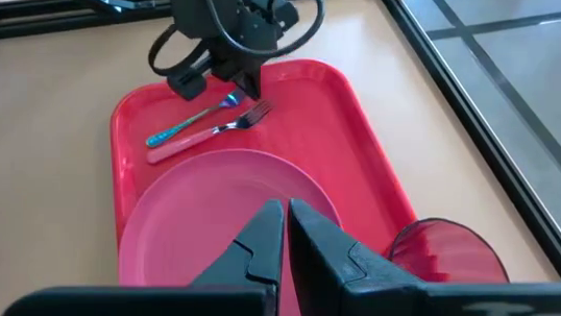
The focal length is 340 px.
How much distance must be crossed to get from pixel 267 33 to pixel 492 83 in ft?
6.17

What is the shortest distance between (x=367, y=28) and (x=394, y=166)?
11.21 inches

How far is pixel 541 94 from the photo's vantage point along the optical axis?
6.023 feet

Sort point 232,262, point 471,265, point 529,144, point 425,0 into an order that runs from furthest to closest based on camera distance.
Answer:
point 425,0
point 529,144
point 471,265
point 232,262

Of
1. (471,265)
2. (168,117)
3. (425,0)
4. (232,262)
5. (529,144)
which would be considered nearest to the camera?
(232,262)

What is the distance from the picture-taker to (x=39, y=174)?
43.5 centimetres

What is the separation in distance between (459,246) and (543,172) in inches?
65.78

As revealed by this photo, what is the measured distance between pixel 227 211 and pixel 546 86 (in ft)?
6.90

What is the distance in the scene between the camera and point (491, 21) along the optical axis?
6.891ft

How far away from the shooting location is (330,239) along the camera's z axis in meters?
0.08

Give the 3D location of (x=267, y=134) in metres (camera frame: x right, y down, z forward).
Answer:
(-0.020, -0.035, 0.495)

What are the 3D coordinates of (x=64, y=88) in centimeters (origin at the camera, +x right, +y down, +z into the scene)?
(-34.1, -11.0, 51.0)

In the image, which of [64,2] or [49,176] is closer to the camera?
[49,176]

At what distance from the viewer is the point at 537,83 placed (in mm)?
1872

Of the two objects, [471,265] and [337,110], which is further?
[337,110]

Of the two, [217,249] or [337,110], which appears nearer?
[217,249]

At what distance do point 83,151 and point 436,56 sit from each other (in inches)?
22.86

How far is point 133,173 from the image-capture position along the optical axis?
1.465ft

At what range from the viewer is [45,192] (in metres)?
0.42

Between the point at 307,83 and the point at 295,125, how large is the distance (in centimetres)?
8.5

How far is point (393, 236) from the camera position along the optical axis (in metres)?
0.44

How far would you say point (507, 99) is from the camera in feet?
5.90

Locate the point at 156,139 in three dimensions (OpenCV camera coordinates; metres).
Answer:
(-0.175, -0.027, 0.470)
